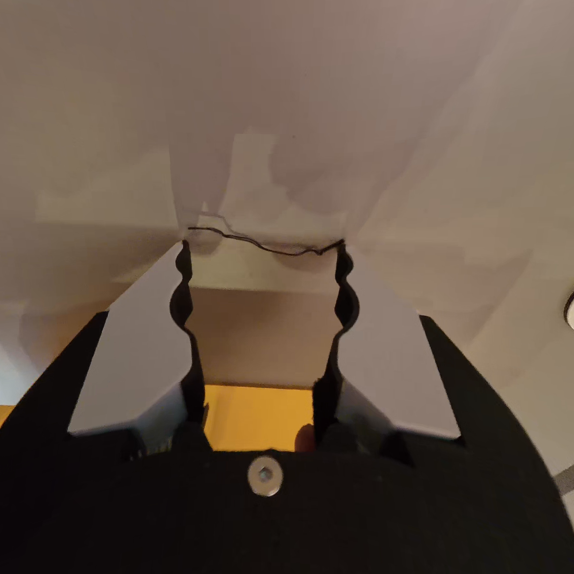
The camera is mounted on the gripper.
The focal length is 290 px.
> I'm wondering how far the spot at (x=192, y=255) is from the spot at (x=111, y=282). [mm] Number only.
52
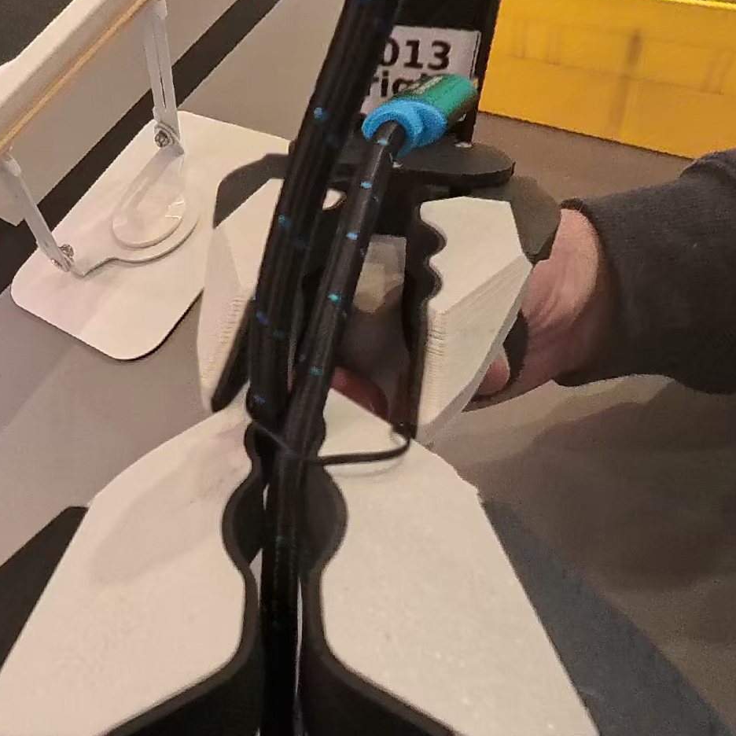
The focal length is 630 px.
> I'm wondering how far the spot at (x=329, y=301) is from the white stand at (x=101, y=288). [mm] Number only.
425
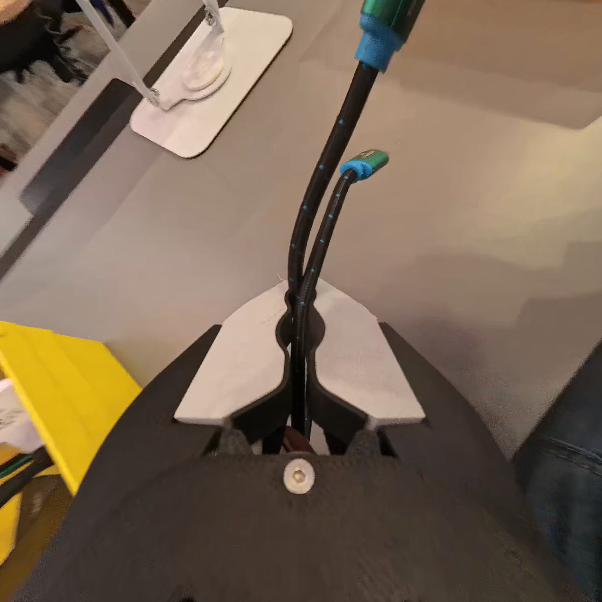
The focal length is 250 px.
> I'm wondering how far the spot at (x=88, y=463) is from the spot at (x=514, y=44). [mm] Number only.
466
